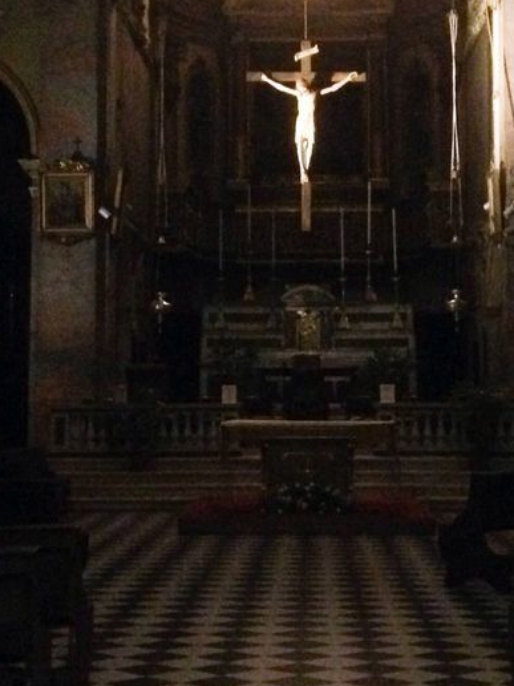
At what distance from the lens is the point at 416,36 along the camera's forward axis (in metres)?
31.3

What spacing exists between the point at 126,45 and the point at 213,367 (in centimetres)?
506

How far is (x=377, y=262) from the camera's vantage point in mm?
30235

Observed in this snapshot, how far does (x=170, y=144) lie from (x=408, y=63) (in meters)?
5.15

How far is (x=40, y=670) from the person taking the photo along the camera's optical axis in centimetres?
658

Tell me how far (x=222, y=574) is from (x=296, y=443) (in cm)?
383

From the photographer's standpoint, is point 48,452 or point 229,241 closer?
point 48,452

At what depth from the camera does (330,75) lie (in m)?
31.5

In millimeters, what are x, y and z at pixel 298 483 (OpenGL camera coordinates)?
(401, -1352, -15898)

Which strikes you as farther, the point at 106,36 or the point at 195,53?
the point at 195,53

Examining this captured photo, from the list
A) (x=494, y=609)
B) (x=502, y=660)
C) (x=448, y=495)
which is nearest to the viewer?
(x=502, y=660)

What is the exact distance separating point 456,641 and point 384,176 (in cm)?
2202

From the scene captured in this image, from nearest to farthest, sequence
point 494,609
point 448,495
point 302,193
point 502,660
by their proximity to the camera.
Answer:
point 502,660
point 494,609
point 448,495
point 302,193

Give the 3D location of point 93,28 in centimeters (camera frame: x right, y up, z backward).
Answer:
(-212, 406, -2085)

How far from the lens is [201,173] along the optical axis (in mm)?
31149

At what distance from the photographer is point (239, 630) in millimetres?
9710

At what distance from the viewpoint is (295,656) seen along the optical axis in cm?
883

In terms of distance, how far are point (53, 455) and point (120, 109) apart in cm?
586

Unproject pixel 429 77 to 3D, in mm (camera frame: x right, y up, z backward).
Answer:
(3344, 5127, -31149)

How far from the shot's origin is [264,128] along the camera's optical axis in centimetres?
3153

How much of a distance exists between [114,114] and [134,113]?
10.2 feet

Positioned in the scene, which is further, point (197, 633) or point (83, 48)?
point (83, 48)

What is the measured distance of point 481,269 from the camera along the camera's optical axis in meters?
24.3
